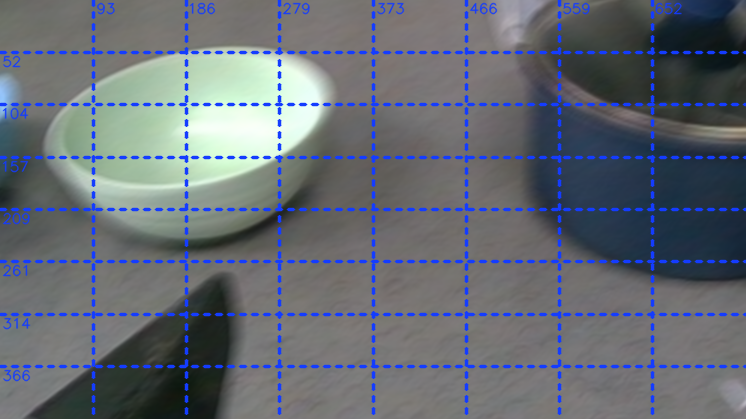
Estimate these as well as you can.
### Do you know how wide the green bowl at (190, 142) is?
about 12.6 cm

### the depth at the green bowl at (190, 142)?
about 46.0 cm

